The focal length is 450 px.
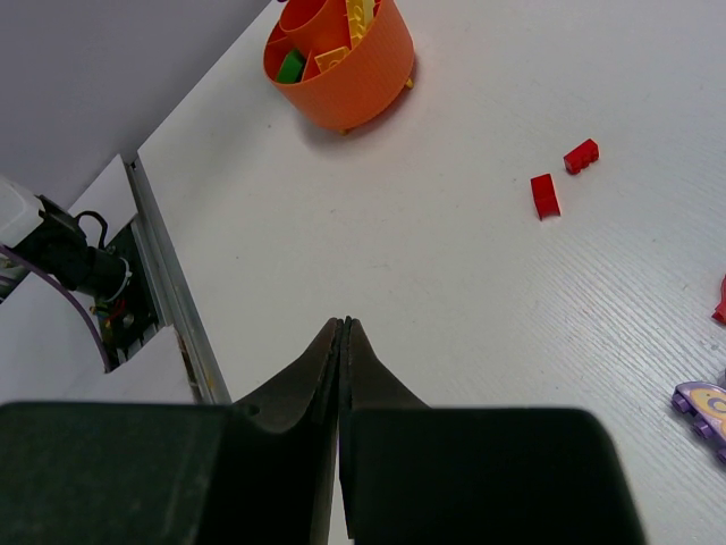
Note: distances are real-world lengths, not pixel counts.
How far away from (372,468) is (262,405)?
50 mm

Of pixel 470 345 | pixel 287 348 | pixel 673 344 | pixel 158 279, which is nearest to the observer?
pixel 673 344

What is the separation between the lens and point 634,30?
376 mm

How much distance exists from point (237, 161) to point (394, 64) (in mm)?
262

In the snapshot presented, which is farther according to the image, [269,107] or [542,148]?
[269,107]

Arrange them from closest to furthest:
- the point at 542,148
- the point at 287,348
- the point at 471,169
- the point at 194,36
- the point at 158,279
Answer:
the point at 542,148, the point at 471,169, the point at 287,348, the point at 158,279, the point at 194,36

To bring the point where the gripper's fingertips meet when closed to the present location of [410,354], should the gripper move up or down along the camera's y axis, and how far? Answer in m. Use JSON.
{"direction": "down", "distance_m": 0.046}

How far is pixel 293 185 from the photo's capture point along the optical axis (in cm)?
52.7

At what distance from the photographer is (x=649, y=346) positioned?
0.942 feet

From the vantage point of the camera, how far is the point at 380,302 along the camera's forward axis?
0.41 metres

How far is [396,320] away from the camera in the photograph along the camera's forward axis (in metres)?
0.39

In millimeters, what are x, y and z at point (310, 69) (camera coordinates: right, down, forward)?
(-54, -213, 449)

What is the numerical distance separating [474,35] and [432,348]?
1.107ft

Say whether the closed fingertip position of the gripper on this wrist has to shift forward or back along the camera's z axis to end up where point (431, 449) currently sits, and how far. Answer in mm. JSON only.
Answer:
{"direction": "back", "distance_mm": 118}

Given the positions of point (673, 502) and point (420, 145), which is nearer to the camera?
point (673, 502)

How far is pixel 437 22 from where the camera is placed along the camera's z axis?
1.655 ft

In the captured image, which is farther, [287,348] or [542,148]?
[287,348]

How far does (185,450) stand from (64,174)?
0.93 metres

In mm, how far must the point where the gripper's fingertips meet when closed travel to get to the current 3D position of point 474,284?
237

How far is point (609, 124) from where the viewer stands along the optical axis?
0.36 m

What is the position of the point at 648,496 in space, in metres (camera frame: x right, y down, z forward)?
(0.169, 0.129, 0.260)

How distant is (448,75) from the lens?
466 millimetres

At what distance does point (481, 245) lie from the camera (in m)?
0.38

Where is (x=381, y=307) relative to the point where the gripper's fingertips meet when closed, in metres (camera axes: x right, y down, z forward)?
(0.023, 0.009, 0.253)

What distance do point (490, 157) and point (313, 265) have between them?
0.663 ft

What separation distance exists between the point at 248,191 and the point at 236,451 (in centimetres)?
56.3

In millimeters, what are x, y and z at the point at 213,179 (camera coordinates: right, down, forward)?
(-208, -138, 617)
